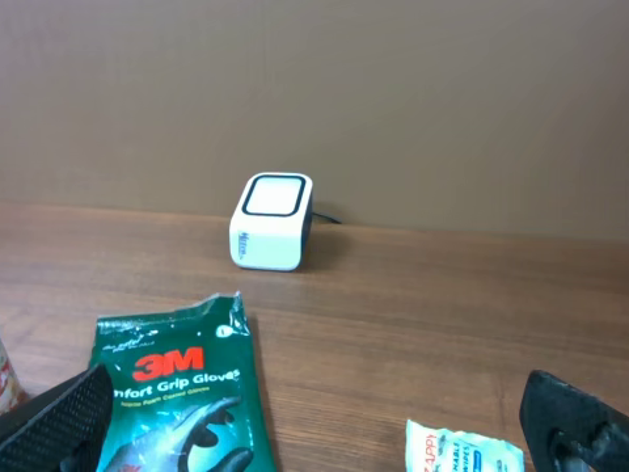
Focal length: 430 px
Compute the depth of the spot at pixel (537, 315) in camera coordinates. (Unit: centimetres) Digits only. 42.6
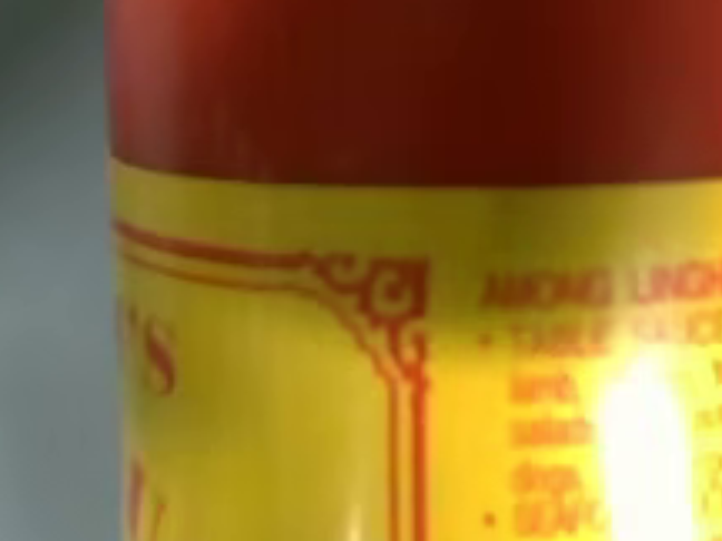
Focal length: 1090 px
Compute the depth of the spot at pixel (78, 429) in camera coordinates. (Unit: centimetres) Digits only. 11.4
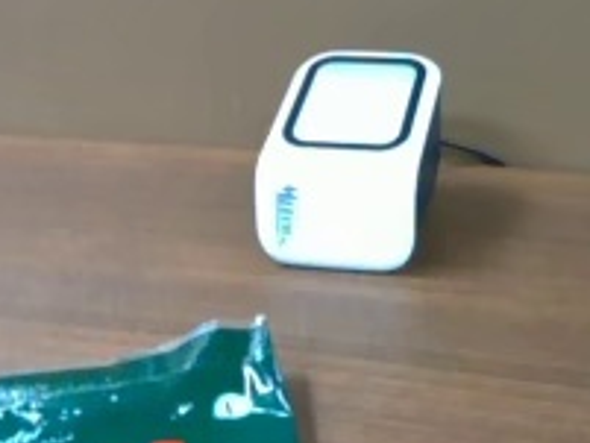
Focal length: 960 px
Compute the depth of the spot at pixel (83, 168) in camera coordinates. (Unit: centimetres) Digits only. 69.1
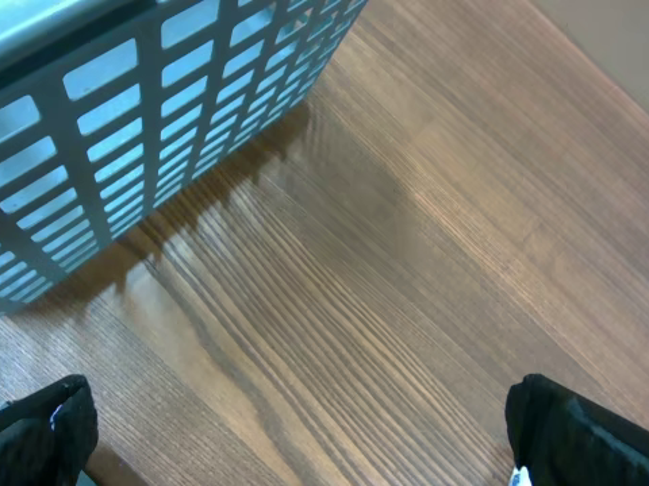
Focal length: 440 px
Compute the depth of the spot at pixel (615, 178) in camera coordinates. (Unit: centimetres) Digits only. 54.7
